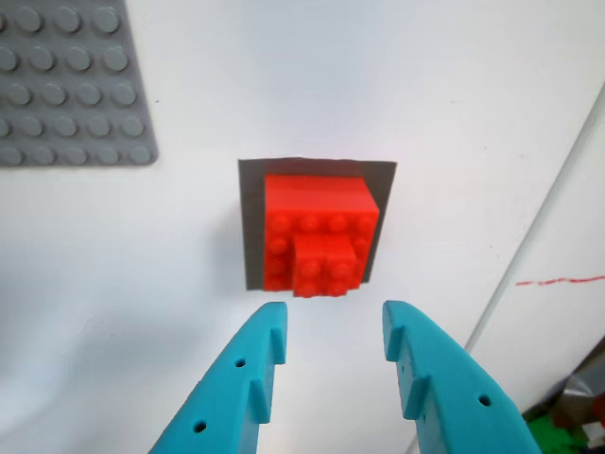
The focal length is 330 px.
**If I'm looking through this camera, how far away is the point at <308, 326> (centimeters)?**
14.5 cm.

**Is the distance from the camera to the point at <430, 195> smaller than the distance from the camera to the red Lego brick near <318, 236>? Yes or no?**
No.

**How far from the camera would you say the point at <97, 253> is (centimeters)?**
10.8 cm.

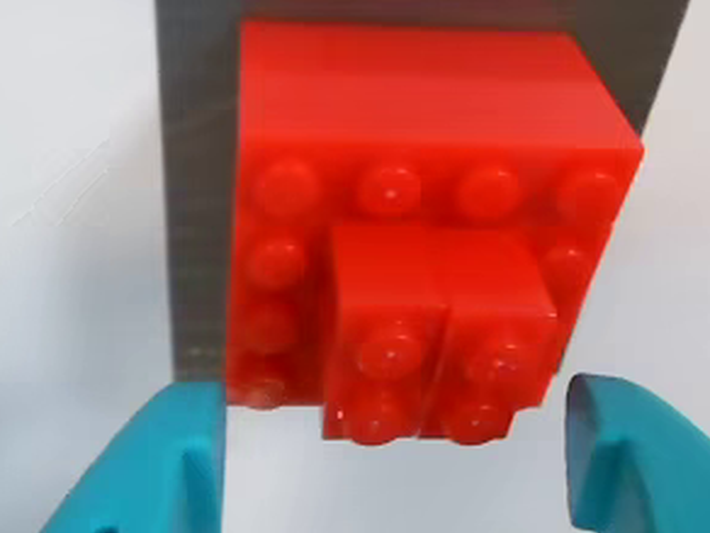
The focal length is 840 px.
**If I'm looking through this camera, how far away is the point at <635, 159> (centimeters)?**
6.7 cm.

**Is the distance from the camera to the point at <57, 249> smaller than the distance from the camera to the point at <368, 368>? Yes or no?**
No.

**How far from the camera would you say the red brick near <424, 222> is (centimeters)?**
6.9 cm.

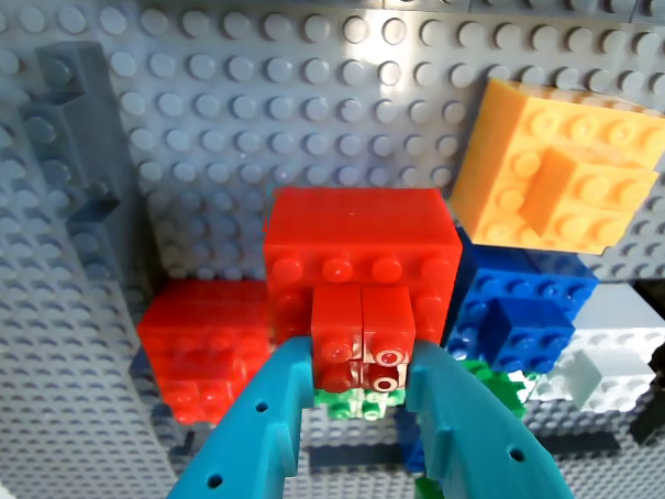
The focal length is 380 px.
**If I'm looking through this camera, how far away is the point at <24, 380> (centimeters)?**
12.9 cm.

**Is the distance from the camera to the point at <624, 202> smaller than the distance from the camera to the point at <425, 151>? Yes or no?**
Yes.

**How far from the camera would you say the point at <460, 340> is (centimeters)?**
9.7 cm.

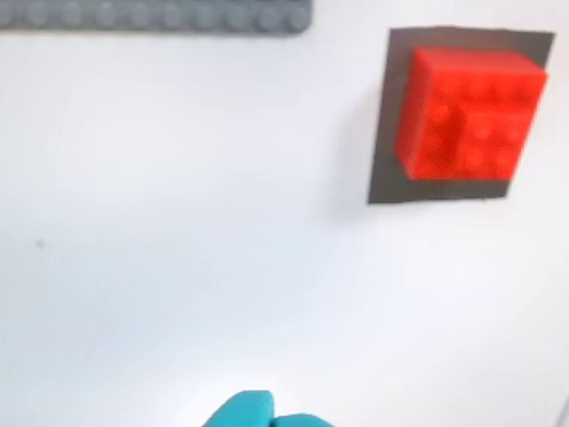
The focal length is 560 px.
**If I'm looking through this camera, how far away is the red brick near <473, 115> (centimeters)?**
14.0 cm.

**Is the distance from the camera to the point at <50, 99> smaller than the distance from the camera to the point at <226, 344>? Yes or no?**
Yes.

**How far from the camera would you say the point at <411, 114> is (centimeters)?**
15.7 cm.

